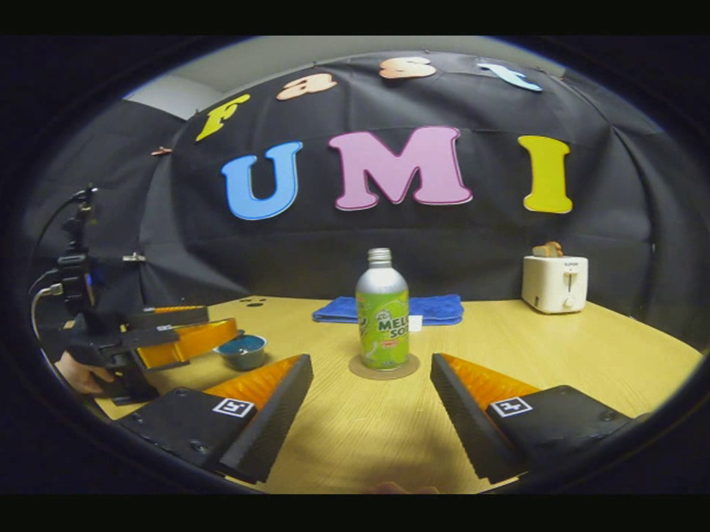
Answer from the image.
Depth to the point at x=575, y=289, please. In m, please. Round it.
0.38
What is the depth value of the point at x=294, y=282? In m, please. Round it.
0.78
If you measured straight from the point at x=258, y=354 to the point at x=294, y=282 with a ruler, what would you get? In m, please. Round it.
0.48
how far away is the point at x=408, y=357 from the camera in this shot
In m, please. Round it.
0.33
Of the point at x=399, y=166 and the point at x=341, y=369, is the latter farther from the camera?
No.
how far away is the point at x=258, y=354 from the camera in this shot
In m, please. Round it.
0.31
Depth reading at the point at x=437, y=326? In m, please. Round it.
0.46
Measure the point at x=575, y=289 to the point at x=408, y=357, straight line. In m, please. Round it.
0.42
